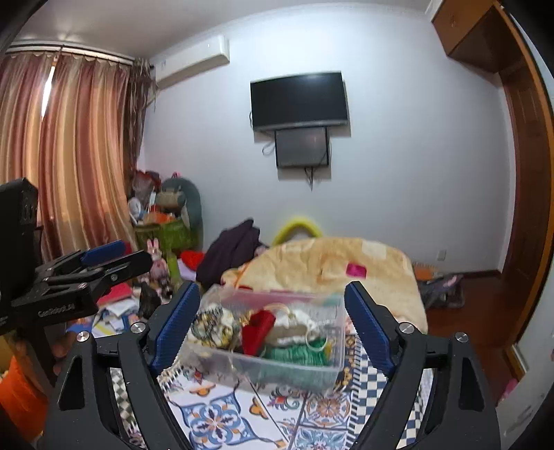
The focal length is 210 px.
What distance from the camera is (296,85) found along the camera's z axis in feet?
4.388

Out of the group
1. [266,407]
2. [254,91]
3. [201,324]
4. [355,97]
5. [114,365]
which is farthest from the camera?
[254,91]

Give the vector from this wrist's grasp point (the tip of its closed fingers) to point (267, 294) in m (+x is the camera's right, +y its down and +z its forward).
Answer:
(-0.006, 0.082, 0.254)

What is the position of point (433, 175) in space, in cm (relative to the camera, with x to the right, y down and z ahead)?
(126.8, -42.1, 126.7)

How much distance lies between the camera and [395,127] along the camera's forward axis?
127.2 cm

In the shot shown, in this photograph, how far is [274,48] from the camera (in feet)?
4.400

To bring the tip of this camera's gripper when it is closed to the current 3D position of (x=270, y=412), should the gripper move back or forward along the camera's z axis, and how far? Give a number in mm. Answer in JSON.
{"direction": "forward", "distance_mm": 80}

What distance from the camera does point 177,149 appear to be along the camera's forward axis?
1853 mm

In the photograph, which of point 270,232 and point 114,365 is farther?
point 270,232

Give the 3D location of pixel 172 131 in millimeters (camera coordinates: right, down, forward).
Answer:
(-973, -982, 1816)

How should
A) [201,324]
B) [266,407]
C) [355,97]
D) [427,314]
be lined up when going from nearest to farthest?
1. [266,407]
2. [201,324]
3. [427,314]
4. [355,97]

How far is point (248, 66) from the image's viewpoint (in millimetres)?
1449

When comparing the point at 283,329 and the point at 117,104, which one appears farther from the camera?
the point at 117,104

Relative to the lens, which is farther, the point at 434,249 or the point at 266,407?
the point at 434,249

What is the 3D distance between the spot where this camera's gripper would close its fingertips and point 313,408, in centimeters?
22.6

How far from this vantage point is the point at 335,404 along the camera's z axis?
209mm

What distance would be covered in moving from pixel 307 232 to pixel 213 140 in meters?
1.131

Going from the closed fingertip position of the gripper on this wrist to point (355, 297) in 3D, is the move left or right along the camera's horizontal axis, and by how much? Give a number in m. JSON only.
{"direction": "right", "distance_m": 0.044}

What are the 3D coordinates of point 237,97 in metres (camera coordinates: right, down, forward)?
(-0.280, -1.130, 1.559)

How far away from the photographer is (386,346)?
0.224 ft

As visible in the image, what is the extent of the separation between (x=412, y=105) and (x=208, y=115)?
1723 mm

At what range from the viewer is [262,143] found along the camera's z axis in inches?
63.60

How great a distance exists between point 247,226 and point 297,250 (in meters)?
0.366

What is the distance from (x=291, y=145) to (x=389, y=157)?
0.745 metres

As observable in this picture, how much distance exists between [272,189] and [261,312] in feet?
4.799

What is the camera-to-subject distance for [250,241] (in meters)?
1.093

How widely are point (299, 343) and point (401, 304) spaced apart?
49.7 centimetres
